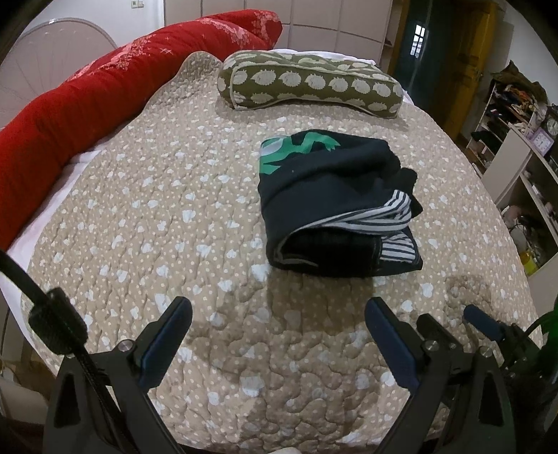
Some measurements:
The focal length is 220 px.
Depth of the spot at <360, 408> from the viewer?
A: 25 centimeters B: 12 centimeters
B: 12 centimeters
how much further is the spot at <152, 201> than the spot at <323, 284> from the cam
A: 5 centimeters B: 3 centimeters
A: 5 centimeters
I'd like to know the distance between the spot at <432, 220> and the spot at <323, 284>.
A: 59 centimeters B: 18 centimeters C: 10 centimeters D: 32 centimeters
B: 18 centimeters
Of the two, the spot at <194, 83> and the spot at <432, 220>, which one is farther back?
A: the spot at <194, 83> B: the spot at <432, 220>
A: the spot at <194, 83>
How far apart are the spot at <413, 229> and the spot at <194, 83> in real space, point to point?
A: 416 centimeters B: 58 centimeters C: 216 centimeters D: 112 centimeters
B: 58 centimeters
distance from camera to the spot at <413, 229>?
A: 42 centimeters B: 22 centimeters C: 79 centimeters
B: 22 centimeters
